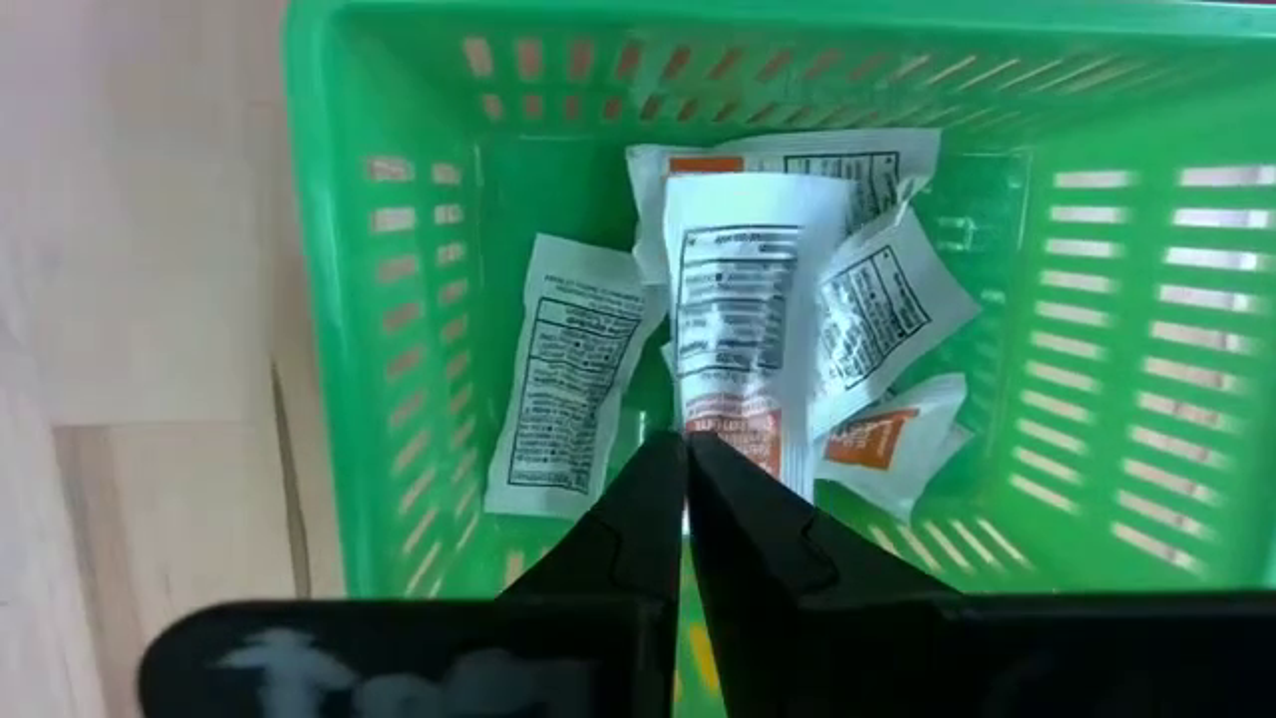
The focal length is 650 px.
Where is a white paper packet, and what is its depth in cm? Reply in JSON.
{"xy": [892, 445], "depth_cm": 14.7}
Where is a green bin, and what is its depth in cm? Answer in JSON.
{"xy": [471, 106], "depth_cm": 11.0}
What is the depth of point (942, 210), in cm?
14.4
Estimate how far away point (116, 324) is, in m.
0.129
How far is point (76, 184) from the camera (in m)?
0.122
